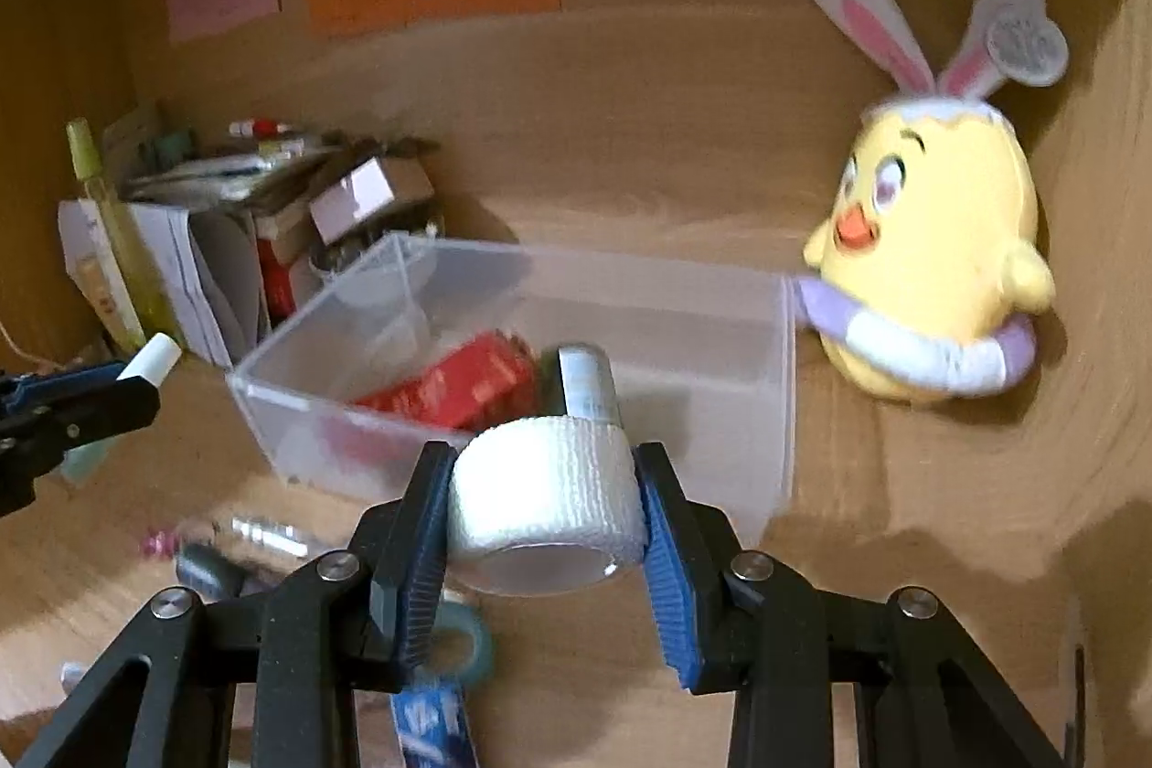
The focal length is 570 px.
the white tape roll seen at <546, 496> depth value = 93 millimetres
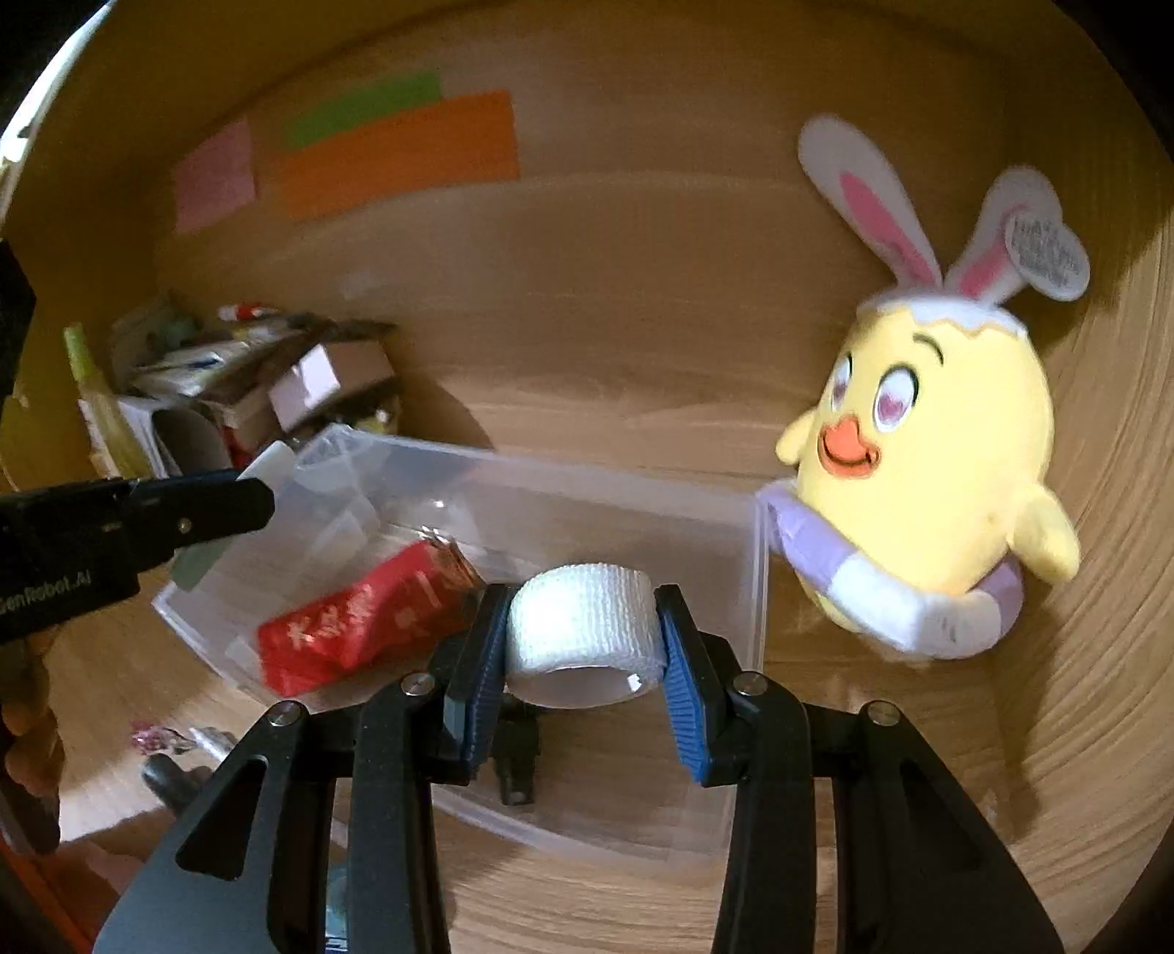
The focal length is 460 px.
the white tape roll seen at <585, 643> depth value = 91 millimetres
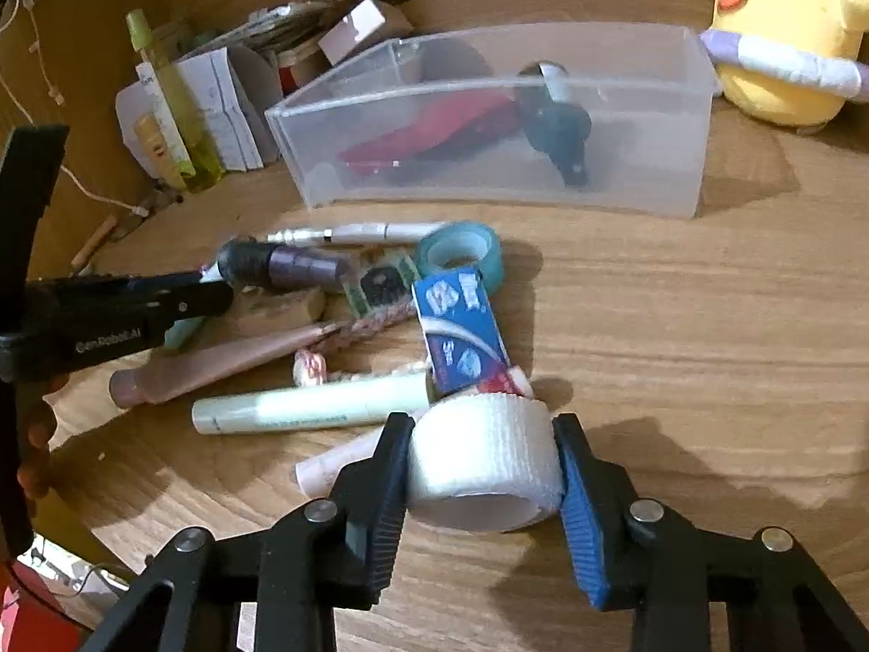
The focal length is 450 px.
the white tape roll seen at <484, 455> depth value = 92 millimetres
